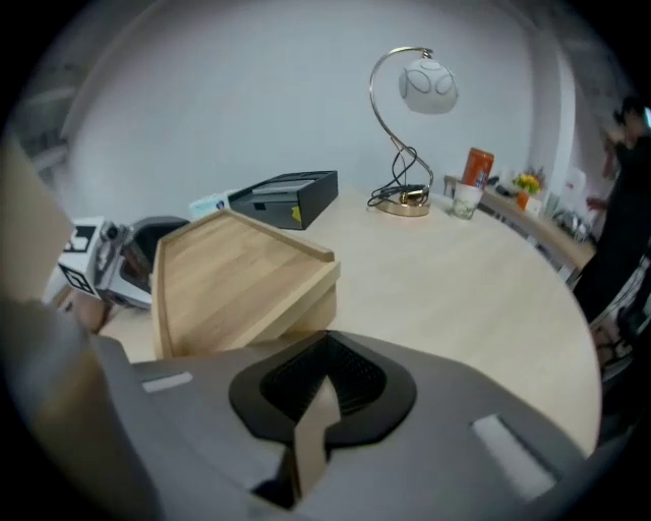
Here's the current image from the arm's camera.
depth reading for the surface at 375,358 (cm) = 6.8
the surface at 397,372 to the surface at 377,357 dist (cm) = 1.5
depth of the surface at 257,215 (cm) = 32.5
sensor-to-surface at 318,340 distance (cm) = 9.4
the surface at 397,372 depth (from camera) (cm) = 5.6
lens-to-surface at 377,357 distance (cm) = 7.0
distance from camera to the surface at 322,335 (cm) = 9.9
